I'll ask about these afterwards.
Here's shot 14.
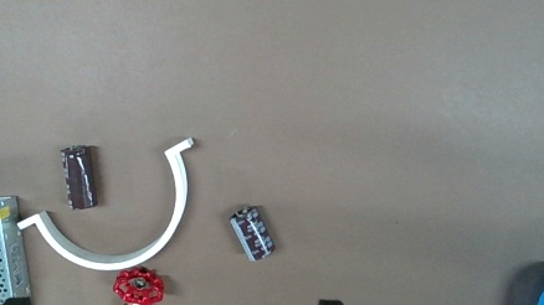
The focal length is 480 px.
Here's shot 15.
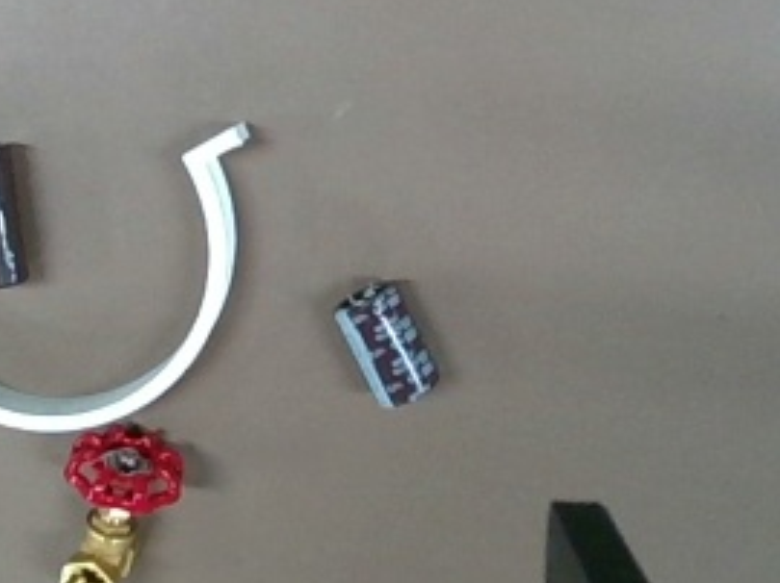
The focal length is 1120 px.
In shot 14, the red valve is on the left.
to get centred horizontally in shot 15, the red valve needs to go right.
